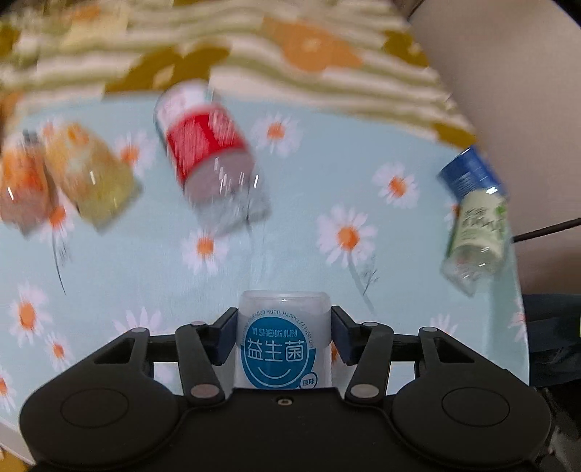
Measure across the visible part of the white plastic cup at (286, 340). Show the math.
Physical span ~ 4.6 cm
Opposite edges: (236, 339), (330, 341)
Span in pixels = sqrt((330 - 236)**2 + (341 - 339)**2) = 94 px
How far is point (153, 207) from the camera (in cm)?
21.3
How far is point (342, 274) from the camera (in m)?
0.23
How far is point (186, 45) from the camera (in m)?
0.46
